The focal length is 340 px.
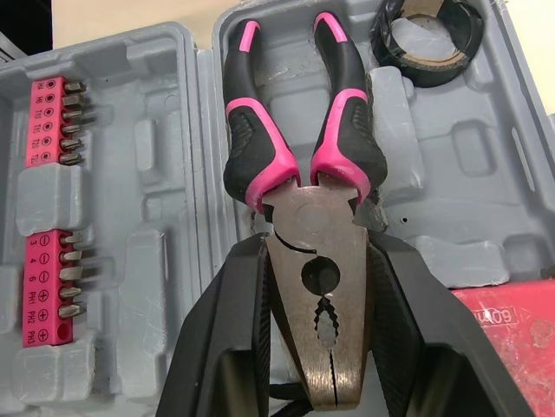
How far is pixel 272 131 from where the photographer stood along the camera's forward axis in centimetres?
10.3

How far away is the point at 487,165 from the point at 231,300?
117mm

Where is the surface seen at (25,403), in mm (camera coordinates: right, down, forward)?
(-101, 77, 134)

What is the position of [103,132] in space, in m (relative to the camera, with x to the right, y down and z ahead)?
(-0.086, -0.037, 0.164)

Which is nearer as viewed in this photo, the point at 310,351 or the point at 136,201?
the point at 310,351

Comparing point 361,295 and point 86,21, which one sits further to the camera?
point 86,21

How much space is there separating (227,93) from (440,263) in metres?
0.096

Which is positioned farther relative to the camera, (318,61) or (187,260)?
(318,61)

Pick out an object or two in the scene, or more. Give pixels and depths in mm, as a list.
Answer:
- tape roll [417, 73]: 140 mm
- pliers [346, 131]: 101 mm

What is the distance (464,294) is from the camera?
11.3 cm

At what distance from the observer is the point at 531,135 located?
0.125m

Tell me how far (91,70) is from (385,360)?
0.594 ft

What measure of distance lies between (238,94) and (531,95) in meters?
0.109

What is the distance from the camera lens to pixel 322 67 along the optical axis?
0.527 ft

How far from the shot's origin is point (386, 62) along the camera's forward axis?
147 mm

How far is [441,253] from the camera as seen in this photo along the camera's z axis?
120 mm

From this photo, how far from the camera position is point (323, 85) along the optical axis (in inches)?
6.19

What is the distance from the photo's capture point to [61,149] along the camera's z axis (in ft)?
0.516
